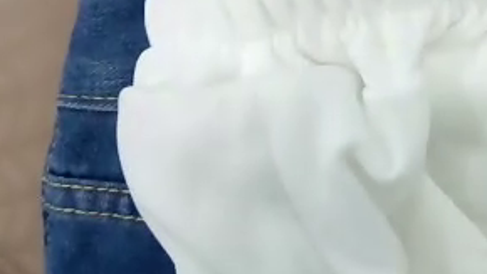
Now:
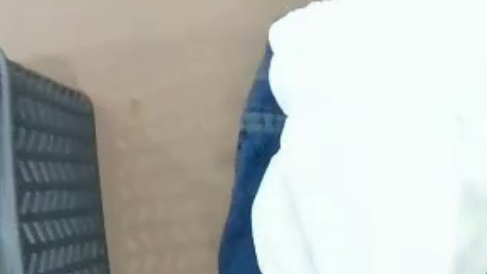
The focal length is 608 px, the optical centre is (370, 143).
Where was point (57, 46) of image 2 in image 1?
out of view
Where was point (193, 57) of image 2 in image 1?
out of view
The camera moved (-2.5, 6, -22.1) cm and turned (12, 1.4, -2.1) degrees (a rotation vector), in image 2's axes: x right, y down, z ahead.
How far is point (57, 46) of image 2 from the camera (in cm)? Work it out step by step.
Match in image 1: out of view, so can't triangulate
Depth ≈ 41.4 cm
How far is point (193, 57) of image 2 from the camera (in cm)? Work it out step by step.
Match in image 1: out of view, so can't triangulate
Depth ≈ 41.1 cm
